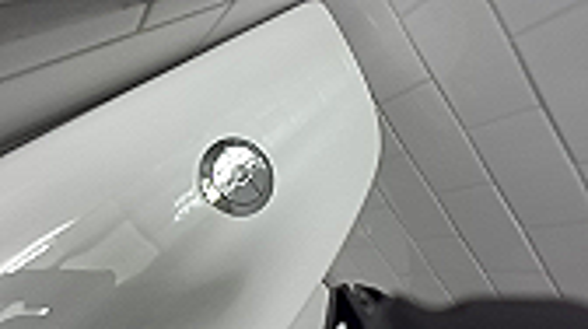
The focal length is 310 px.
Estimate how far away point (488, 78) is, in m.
0.328
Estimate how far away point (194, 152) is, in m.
0.215
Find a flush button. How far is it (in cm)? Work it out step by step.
Location: (232, 176)
Opposite edges: (234, 138), (234, 215)
Apparent size = 215 - 138 = 77 px
Real size ≈ 5.7 cm
Distance = focal length * real size / apparent size = 310 * 5.7 / 77 = 22.9 cm
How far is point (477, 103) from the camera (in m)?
0.346
